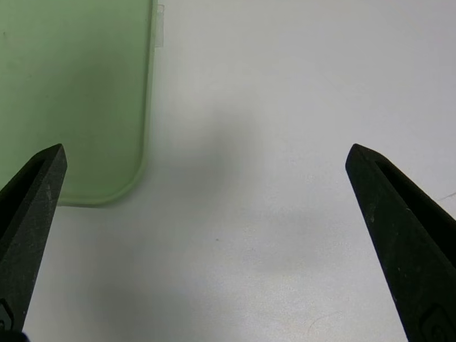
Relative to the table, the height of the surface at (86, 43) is 0 centimetres.
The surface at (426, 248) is 16 centimetres above the table.
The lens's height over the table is 24 centimetres.
